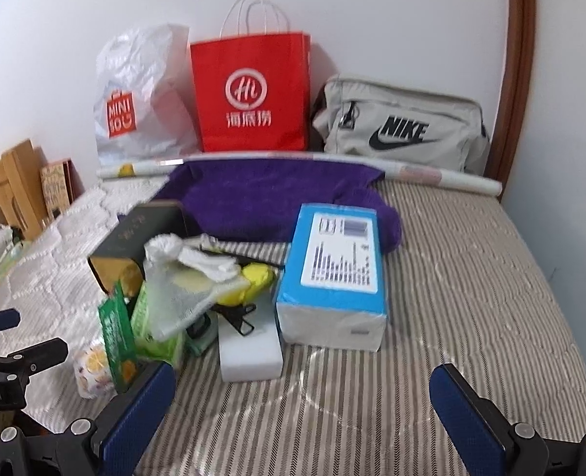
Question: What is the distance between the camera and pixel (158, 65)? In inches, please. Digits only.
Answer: 19.8

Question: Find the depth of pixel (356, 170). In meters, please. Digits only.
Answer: 0.504

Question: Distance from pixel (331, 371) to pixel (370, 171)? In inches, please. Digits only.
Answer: 14.0

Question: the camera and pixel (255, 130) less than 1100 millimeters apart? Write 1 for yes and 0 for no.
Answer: 1

